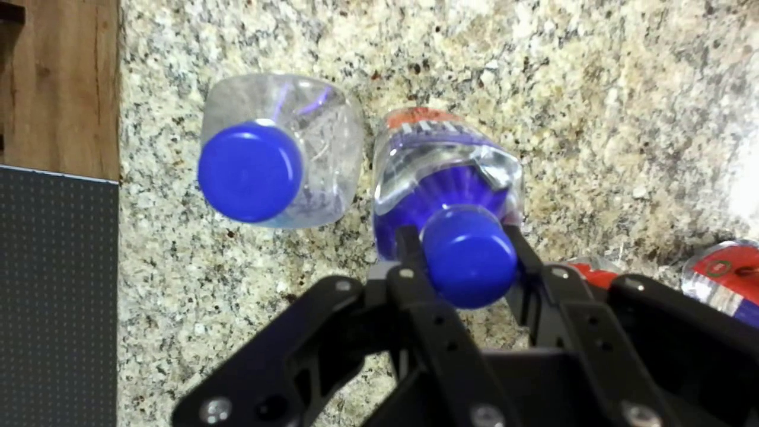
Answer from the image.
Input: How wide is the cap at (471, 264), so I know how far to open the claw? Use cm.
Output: Around 2.7 centimetres across.
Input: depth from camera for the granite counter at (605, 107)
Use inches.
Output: I'd estimate 12.0 inches.
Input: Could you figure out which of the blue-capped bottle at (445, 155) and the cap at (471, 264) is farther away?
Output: The more distant is the blue-capped bottle.
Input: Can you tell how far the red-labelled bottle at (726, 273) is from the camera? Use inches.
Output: 11.8 inches, roughly.
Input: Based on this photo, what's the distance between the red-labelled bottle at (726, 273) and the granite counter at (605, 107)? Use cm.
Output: 14.1 centimetres or so.
